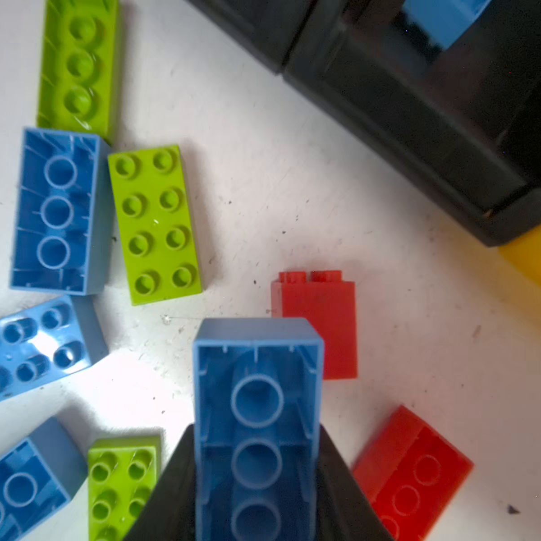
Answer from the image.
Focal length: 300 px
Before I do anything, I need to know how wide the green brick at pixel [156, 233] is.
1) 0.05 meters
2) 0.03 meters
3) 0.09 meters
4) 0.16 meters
2
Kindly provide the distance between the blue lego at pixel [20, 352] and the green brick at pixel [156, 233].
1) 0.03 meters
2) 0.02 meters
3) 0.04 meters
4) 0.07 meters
4
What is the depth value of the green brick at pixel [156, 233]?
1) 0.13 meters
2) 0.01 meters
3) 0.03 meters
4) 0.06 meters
1
